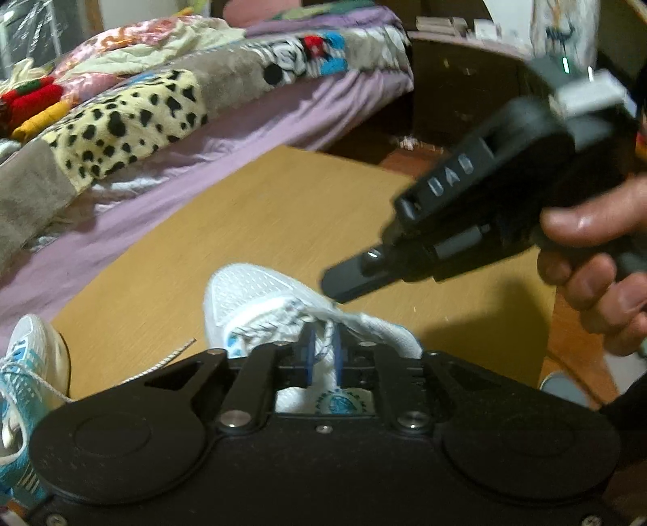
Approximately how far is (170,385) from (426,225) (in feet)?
0.356

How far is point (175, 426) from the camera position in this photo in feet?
0.166

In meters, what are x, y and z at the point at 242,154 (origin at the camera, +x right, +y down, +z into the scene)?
(-0.170, -0.221, 0.582)

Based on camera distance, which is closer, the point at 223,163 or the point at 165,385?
the point at 165,385

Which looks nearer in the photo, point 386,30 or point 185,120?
point 185,120

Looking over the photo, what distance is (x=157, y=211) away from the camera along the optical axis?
45.2 cm

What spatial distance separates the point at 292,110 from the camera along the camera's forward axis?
0.683 metres

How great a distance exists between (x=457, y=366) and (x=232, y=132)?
0.619 m

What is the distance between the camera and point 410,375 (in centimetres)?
8.0

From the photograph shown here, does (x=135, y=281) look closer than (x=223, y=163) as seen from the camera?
Yes

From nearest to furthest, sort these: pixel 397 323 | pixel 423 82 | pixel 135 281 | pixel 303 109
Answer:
pixel 397 323, pixel 135 281, pixel 303 109, pixel 423 82

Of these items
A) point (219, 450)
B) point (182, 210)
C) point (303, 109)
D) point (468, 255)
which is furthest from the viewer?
point (303, 109)

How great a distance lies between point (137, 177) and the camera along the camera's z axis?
432mm

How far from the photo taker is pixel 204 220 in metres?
0.402

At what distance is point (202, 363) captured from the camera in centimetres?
8.4

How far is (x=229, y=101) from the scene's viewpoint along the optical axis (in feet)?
1.736

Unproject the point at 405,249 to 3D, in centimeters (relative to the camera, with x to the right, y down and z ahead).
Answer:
(3.8, -0.6, 13.8)

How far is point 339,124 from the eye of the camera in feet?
2.524

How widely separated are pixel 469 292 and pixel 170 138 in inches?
20.32

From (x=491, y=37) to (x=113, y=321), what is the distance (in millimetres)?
1386

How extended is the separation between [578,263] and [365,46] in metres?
0.998

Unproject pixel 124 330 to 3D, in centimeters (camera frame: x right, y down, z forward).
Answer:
(-22.3, 7.7, 27.6)

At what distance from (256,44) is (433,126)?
2.667 feet
